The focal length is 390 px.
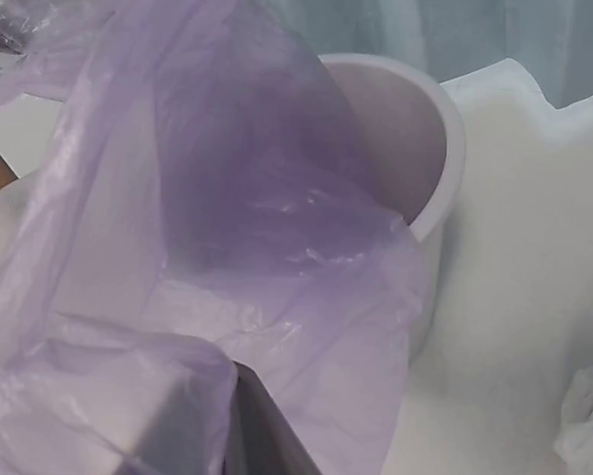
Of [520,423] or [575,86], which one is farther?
[575,86]

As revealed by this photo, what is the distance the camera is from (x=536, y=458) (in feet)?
0.985

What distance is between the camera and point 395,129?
0.994ft

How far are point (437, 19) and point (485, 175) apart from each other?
8.43 inches

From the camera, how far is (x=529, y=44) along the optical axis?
0.464 m

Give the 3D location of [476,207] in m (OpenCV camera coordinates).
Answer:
(0.219, -0.031, 0.464)

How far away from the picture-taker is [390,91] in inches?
11.12

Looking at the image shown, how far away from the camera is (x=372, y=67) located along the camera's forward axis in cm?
28.3

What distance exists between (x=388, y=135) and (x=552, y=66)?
1.001ft

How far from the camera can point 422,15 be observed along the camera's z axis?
460 millimetres

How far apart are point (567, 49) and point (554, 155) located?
131 millimetres

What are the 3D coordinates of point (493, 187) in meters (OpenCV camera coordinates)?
(0.247, -0.055, 0.470)

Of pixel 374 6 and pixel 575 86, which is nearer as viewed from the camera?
pixel 575 86

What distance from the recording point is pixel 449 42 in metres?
0.500

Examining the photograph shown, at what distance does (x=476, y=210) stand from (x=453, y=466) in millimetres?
278

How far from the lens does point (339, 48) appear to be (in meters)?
0.590

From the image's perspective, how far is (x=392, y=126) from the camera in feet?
1.003

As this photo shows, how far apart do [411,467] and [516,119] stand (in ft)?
1.484

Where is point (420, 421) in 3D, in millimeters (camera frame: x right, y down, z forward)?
(117, 170, 353)

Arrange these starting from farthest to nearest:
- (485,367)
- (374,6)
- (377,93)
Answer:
1. (374,6)
2. (485,367)
3. (377,93)

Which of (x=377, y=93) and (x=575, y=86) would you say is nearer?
(x=377, y=93)

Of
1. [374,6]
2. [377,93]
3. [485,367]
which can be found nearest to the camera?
[377,93]

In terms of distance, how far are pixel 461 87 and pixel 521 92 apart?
0.092 meters
